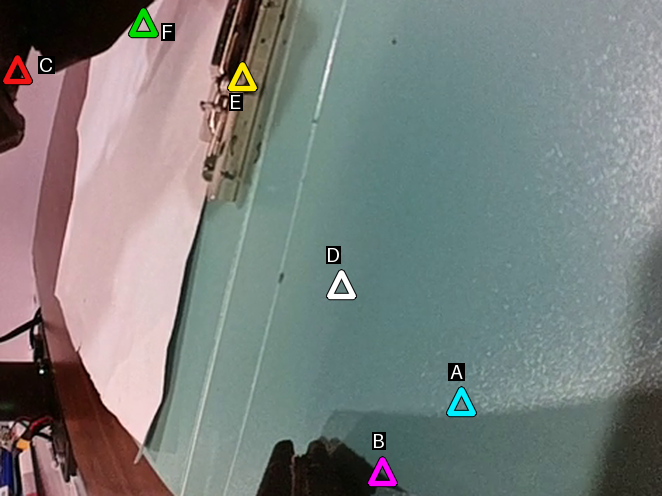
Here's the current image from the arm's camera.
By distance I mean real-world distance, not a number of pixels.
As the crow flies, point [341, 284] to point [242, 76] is 0.062 metres.
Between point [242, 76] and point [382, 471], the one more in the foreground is point [382, 471].
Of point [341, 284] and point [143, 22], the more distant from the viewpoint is point [143, 22].
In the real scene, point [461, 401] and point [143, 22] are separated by 0.219 metres, point to point.
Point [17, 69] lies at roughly 0.089 metres from the camera.
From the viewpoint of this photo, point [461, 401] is 0.075 metres away.
